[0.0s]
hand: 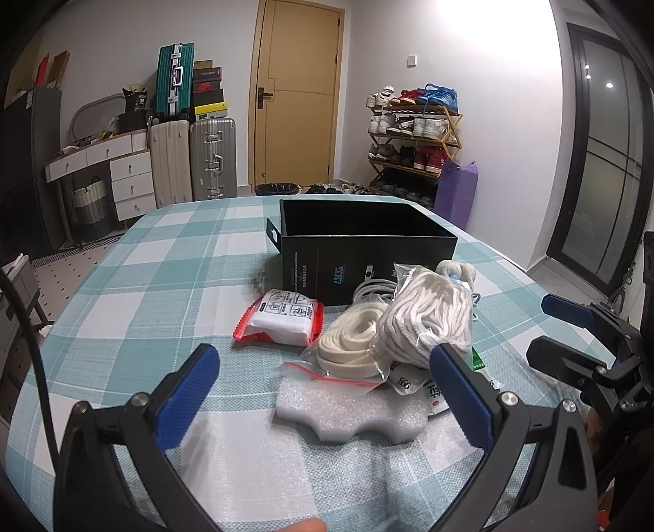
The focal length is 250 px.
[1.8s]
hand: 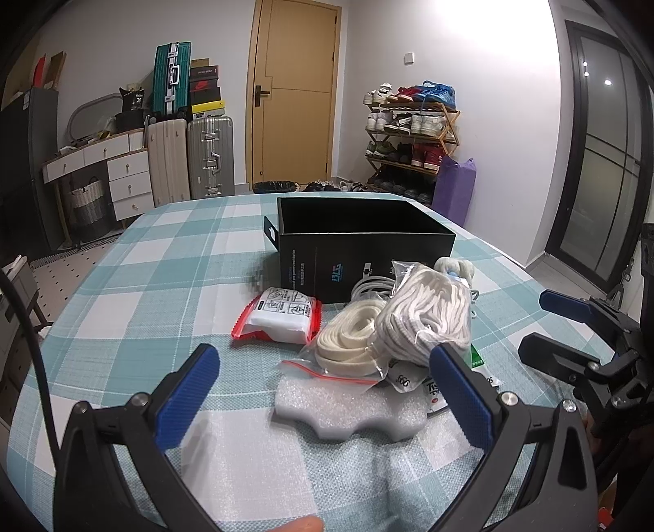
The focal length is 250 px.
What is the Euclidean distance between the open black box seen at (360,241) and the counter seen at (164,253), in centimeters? It's about 28.1 cm.
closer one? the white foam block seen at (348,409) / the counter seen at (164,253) The nearer one is the white foam block.
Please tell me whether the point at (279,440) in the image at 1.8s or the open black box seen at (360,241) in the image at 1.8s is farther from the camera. The open black box seen at (360,241) in the image at 1.8s, I'd say.
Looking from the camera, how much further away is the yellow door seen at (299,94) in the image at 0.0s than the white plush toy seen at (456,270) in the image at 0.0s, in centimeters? Depth difference is 179.4 cm.
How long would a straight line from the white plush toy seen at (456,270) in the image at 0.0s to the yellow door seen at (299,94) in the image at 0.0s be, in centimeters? Around 253.6 cm, point to point.
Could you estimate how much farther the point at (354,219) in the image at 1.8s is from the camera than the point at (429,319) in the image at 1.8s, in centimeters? About 18.6 cm further away.
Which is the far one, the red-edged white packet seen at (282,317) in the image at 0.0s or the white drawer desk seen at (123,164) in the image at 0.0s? The white drawer desk is farther.
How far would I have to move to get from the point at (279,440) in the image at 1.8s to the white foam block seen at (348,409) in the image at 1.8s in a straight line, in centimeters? That's roughly 4.7 cm.
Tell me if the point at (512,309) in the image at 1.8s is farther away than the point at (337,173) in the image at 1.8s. No
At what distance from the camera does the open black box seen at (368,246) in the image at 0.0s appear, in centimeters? 21.9 cm.
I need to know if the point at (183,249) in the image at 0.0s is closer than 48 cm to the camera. Yes
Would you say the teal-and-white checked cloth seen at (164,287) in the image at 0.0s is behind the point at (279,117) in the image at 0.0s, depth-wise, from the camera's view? No
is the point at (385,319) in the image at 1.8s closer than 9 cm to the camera No
